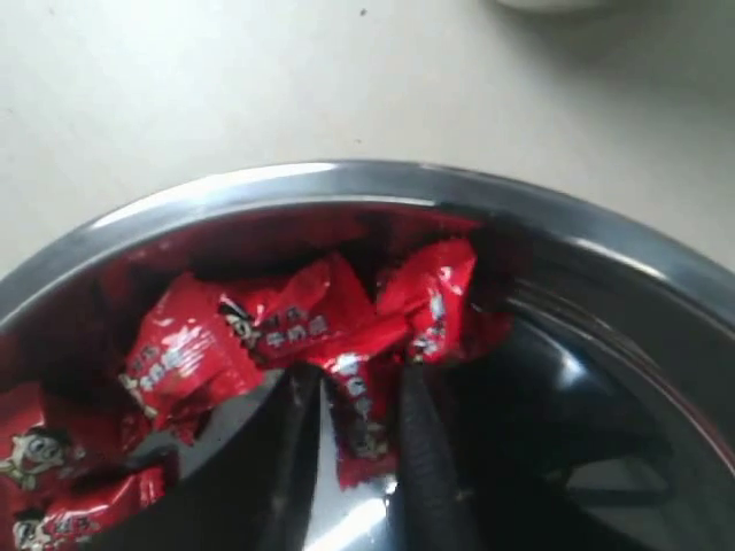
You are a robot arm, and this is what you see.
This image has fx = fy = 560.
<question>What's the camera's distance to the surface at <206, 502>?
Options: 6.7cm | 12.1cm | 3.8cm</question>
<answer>6.7cm</answer>
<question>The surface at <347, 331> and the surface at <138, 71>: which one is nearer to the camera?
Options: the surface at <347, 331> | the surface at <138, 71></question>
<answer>the surface at <347, 331></answer>
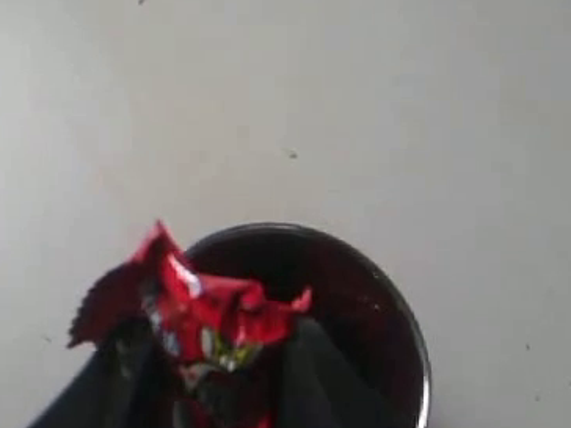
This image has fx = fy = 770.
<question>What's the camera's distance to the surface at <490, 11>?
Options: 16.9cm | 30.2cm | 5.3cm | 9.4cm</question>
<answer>30.2cm</answer>
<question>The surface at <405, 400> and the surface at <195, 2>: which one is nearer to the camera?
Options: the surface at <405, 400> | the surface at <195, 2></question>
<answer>the surface at <405, 400></answer>
